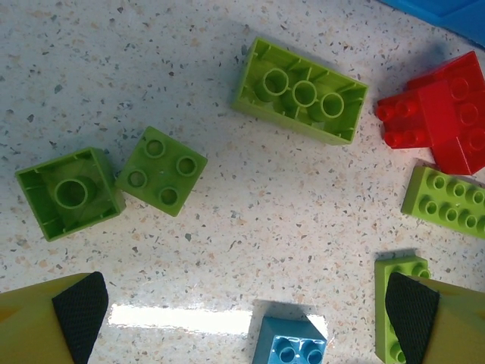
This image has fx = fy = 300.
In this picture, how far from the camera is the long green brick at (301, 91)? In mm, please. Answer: about 151mm
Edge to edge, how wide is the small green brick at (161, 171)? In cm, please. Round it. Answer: about 3cm
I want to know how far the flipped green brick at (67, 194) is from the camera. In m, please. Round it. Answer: about 0.13m
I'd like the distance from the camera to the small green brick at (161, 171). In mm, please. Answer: about 134mm
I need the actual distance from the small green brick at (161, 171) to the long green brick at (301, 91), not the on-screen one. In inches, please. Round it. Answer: about 3in
